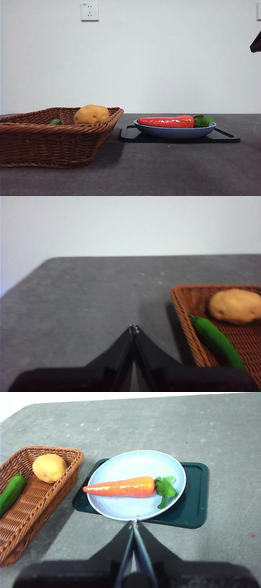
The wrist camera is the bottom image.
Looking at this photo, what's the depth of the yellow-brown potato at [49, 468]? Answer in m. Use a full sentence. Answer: The camera sees the yellow-brown potato at [49, 468] at a depth of 0.387 metres.
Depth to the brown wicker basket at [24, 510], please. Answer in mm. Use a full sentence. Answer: The brown wicker basket at [24, 510] has a depth from the camera of 397 millimetres.
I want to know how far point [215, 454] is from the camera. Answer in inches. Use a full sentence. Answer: Point [215, 454] lies at roughly 16.8 inches from the camera.
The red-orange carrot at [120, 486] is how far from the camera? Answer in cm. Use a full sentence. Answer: The camera is separated from the red-orange carrot at [120, 486] by 34.5 centimetres.
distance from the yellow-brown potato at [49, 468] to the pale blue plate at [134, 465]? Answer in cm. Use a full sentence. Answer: The yellow-brown potato at [49, 468] and the pale blue plate at [134, 465] are 18.4 centimetres apart.
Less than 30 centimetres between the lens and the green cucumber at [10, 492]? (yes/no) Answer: No
